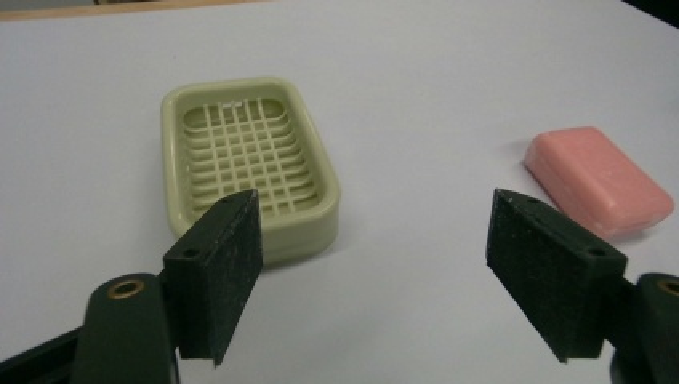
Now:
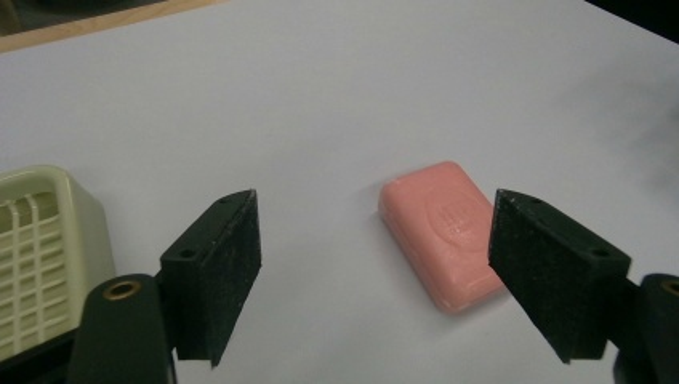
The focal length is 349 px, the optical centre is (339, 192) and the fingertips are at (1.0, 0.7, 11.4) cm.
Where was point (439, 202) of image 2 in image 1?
[587, 154]
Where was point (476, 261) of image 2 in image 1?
[627, 196]
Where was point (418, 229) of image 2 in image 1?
[573, 168]
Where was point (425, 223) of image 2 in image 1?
[579, 165]
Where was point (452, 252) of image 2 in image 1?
[606, 187]
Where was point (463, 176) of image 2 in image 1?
[605, 139]
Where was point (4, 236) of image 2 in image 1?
[243, 124]
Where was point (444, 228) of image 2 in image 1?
[596, 170]
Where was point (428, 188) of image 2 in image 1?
[576, 142]
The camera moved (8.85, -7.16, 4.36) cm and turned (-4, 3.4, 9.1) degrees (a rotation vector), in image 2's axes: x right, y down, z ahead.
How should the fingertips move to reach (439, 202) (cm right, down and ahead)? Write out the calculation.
Match in image 1: (587, 154)
Lens distortion: small
With the camera's turn undone = (587, 154) rotated by (4, -3.4, -9.1) degrees = (550, 95)
Shift in x = 550 − 439 = 111 px
Pixels from centre = 550 − 339 = 211 px
Depth = (focal length × move right − pixels from centre × move ahead) ÷ shift = (349 × 8.85 − 211 × 4.36) ÷ 111 = (3088.65 − 919.96) ÷ 111 = 2168.69 ÷ 111 = 19.5 cm
Right of the camera = (x − centre x) × depth ÷ focal length = (439 − 339) × 19.5 ÷ 349 = 5.6 cm
Down from the camera = (y − centre y) × depth ÷ focal length = (202 − 192) × 19.5 ÷ 349 = 0.6 cm
Offset = (right, down, depth) − fingertips = (5.6, 0.6, 19.5) − (1.0, 0.7, 11.4) = (4.6, -0.1, 8.1) cm
Between the fingers? no
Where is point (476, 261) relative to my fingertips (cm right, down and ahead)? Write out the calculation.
Match in image 1: (627, 196)
Lens distortion: small
With the camera's turn undone = (627, 196) rotated by (4, -3.4, -9.1) degrees = (591, 130)
Shift in y = 130 − 261 = -131 px
Pixels from centre = 130 − 192 = -62 px
Depth = (focal length × move down − pixels from centre × move ahead) ÷ shift = (349 × (-7.16) − (-62) × 4.36) ÷ (-131) = (-2498.84 − (-270.32)) ÷ (-131) = -2228.52 ÷ (-131) = 17.0 cm
Right of the camera = (x − centre x) × depth ÷ focal length = (476 − 339) × 17.0 ÷ 349 = 6.7 cm
Down from the camera = (y − centre y) × depth ÷ focal length = (261 − 192) × 17.0 ÷ 349 = 3.4 cm
Offset = (right, down, depth) − fingertips = (6.7, 3.4, 17.0) − (1.0, 0.7, 11.4) = (5.7, 2.7, 5.6) cm
Between the fingers? no
